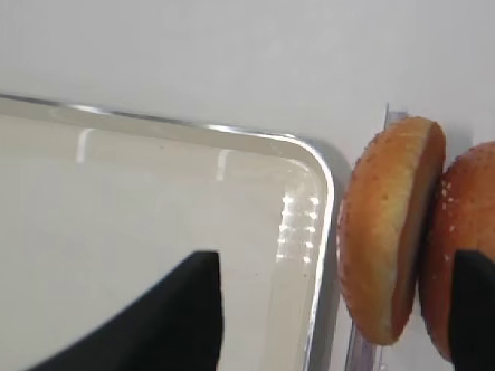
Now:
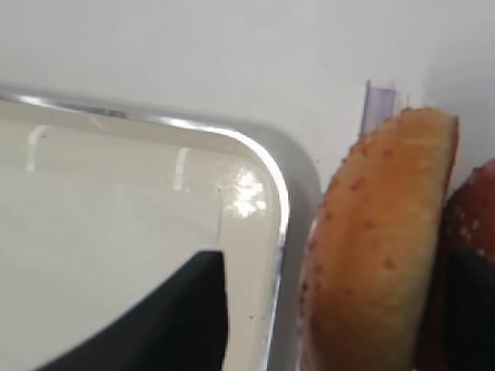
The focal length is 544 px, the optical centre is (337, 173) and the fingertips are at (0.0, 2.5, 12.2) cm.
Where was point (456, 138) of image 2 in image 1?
[439, 136]
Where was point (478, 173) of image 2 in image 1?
[456, 158]
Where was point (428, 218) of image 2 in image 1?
[408, 173]
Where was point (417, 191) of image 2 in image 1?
[403, 160]
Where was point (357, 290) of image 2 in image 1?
[368, 212]
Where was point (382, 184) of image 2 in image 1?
[384, 157]
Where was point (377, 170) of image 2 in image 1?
[381, 150]
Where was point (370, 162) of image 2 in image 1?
[378, 146]
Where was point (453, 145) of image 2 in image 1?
[433, 139]
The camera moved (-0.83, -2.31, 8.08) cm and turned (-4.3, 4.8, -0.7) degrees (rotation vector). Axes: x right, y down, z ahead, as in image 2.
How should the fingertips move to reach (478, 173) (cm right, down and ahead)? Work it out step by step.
Same point in image 1: (456, 158)
Lens distortion: small
Corrected for the turn = (456, 158) rotated by (4.3, -4.8, 0.7) degrees = (410, 119)
Shift in x = 410 - 478 = -68 px
Pixels from centre = 410 - 337 = 73 px
Depth = (focal length * move right - pixels from centre * move ahead) / shift = (544 * (-0.83) - 73 * 8.08) / (-68) = (-451.52 - 589.84) / (-68) = -1041.36 / (-68) = 15.3 cm
Right of the camera = (x - centre x) * depth / focal length = (478 - 337) * 15.3 / 544 = 4.0 cm
Down from the camera = (y - centre y) * depth / focal length = (173 - 173) * 15.3 / 544 = 0.0 cm
Offset = (right, down, depth) - fingertips = (4.0, 0.0, 15.3) - (0.0, 2.5, 12.2) = (4.0, -2.5, 3.1) cm
Is that point where the fingertips would close? no
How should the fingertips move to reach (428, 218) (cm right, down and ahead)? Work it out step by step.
Same point in image 1: (408, 173)
Lens distortion: small
Corrected for the turn = (408, 173) rotated by (4.3, -4.8, 0.7) degrees = (362, 133)
Shift in y = 133 - 218 = -85 px
Pixels from centre = 133 - 173 = -40 px
Depth = (focal length * move down - pixels from centre * move ahead) / shift = (544 * (-2.31) - (-40) * 8.08) / (-85) = (-1256.64 - (-323.2)) / (-85) = -933.44 / (-85) = 11.0 cm
Right of the camera = (x - centre x) * depth / focal length = (428 - 337) * 11.0 / 544 = 1.8 cm
Down from the camera = (y - centre y) * depth / focal length = (218 - 173) * 11.0 / 544 = 0.9 cm
Offset = (right, down, depth) - fingertips = (1.8, 0.9, 11.0) - (0.0, 2.5, 12.2) = (1.8, -1.6, -1.2) cm
Is that point where the fingertips would close? no
